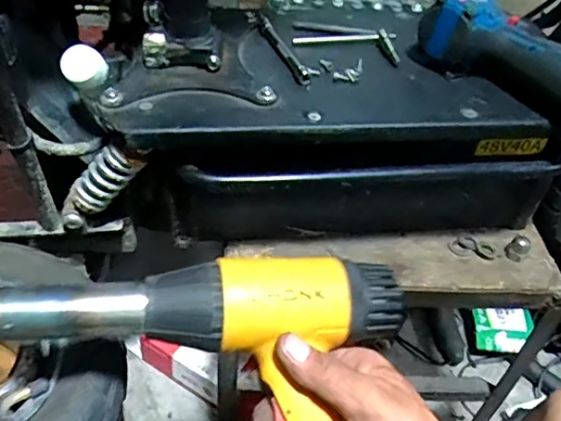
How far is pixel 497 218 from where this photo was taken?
56.7cm

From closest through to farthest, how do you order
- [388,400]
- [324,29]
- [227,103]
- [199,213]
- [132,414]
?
[388,400]
[227,103]
[199,213]
[324,29]
[132,414]

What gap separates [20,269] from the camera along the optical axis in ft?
1.467

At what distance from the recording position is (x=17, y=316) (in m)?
0.303

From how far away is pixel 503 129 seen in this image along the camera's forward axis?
0.477 meters

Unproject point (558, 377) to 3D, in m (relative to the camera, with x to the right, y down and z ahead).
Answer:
(0.452, 0.272, 0.871)

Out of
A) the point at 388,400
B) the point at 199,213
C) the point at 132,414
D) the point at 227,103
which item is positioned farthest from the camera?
the point at 132,414

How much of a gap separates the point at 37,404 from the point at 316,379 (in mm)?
198

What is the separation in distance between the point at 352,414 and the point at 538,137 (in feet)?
1.081

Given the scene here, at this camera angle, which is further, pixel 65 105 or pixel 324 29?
pixel 324 29

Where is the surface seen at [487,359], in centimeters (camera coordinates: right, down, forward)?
(34.7, 25.0, 89.9)

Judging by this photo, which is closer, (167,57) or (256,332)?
(256,332)

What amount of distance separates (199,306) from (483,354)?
718 millimetres

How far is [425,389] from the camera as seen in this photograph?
0.662 meters

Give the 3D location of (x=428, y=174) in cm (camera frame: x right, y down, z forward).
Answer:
(13.0, -3.1, 47.1)

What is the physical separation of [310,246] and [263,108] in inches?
6.40

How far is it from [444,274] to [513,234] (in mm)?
117

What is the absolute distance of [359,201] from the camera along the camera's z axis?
0.517 meters

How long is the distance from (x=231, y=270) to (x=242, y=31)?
11.46 inches

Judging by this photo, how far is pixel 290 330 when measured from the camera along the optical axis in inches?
13.05

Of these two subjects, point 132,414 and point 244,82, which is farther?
point 132,414

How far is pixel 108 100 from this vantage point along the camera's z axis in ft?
1.417

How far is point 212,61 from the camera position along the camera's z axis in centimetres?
46.8
